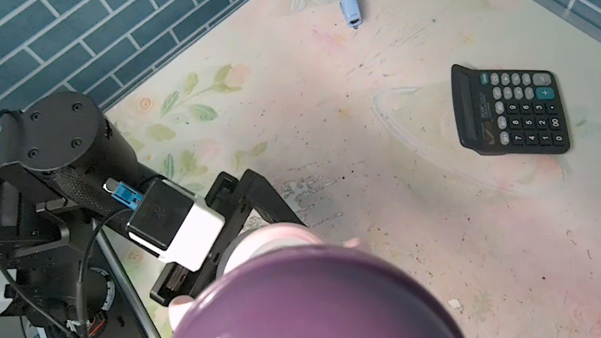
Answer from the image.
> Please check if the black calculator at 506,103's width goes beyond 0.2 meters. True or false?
false
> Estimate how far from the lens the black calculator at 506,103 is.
Roughly 54.7 centimeters from the viewpoint.
